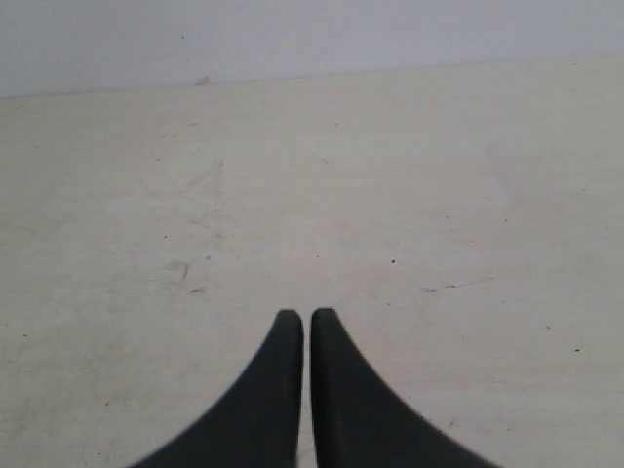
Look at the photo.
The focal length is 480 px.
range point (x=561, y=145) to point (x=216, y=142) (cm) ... 35.3
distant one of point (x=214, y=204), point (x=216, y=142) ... point (x=216, y=142)
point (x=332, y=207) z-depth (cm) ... 42.3
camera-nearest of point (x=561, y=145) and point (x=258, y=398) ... point (x=258, y=398)
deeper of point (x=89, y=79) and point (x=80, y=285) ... point (x=89, y=79)
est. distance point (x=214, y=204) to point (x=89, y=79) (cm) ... 37.6
